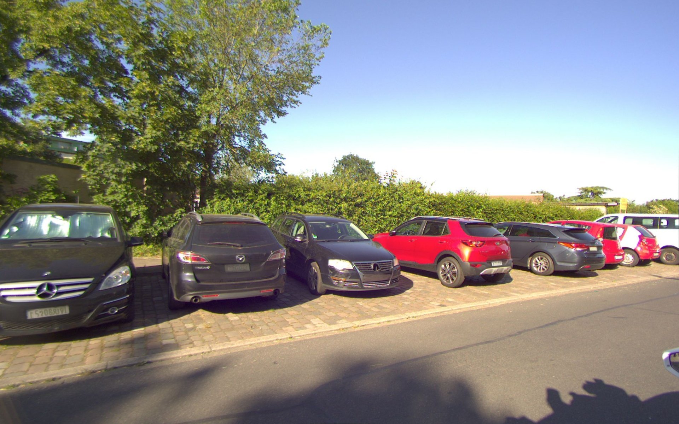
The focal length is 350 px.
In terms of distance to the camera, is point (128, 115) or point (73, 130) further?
point (128, 115)

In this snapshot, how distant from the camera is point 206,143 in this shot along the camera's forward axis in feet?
35.6

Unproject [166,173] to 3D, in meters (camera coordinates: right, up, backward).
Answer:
(-5.41, 1.22, -10.74)

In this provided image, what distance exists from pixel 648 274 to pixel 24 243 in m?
14.6

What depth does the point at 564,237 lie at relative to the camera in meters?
9.50

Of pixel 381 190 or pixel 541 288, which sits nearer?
pixel 541 288

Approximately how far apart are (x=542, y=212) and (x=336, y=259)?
745 inches

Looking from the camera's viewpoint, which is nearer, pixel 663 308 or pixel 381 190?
pixel 663 308

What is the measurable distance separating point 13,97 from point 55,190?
10.3 ft

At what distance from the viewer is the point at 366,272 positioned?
6.21 meters

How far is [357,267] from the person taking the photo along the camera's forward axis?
20.6ft

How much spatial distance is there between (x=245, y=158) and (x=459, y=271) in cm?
695

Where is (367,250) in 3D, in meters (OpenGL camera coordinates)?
(0.46, -0.64, -6.39)

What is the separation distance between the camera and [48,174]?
373 inches

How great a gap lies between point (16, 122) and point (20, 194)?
249 centimetres

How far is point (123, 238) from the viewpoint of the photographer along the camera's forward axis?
5402 mm

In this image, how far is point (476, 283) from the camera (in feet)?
25.8

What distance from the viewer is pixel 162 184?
10.5 m

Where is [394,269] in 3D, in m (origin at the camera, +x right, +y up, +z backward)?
(0.94, -0.96, -6.32)

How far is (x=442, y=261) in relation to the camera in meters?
7.86

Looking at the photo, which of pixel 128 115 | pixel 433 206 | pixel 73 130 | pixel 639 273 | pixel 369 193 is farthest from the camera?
pixel 433 206

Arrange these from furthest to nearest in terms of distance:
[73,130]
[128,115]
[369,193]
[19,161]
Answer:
1. [369,193]
2. [19,161]
3. [128,115]
4. [73,130]

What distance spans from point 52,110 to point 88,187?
3011 mm
